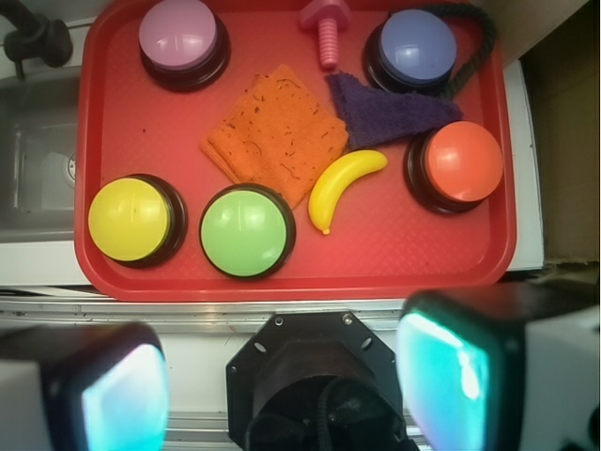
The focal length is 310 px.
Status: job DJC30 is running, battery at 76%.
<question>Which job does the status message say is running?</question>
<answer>DJC30</answer>
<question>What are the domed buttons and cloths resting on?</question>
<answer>A red tray</answer>
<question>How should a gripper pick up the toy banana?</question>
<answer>Grip it gently across the middle</answer>
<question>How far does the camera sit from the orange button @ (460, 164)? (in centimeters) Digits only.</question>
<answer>25.8</answer>
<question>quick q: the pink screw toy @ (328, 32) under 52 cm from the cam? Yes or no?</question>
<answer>yes</answer>
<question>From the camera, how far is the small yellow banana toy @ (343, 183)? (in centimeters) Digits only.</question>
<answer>27.2</answer>
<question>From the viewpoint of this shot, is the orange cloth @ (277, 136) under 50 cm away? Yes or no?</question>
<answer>yes</answer>
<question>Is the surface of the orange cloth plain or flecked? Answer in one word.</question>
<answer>Flecked</answer>
